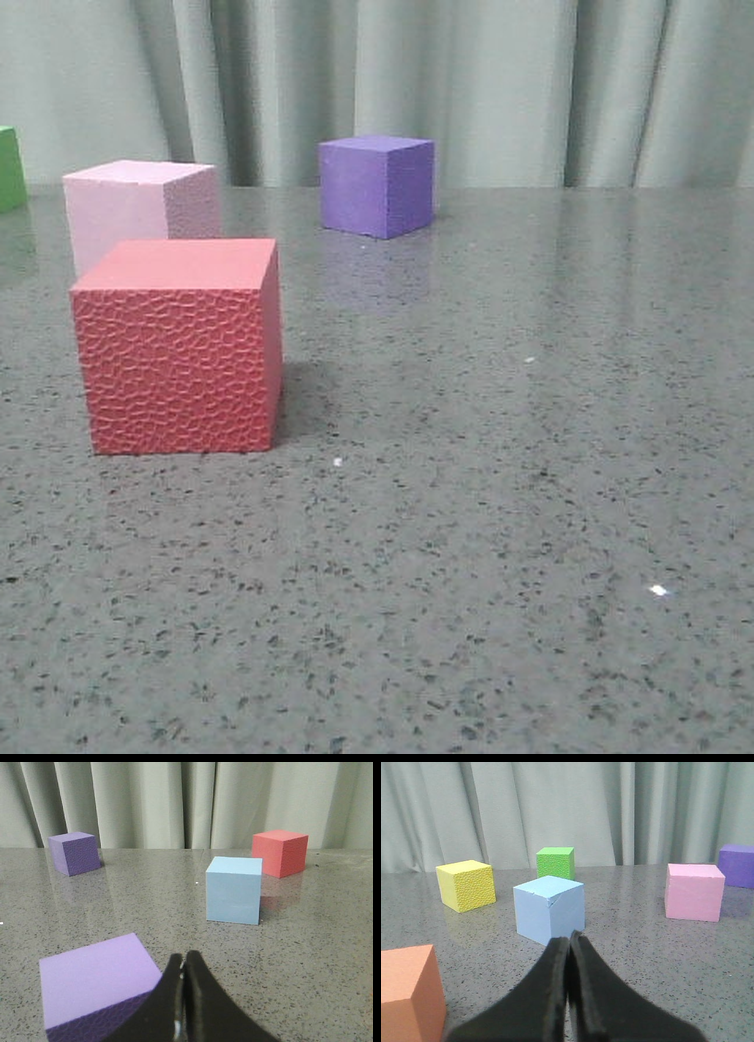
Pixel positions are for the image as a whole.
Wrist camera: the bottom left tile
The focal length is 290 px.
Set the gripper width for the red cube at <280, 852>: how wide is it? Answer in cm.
~8.5 cm
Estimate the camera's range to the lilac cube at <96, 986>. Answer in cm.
~15.5 cm
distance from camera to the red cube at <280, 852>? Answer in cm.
~43.6 cm
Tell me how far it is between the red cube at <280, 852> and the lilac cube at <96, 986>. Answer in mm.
~359 mm
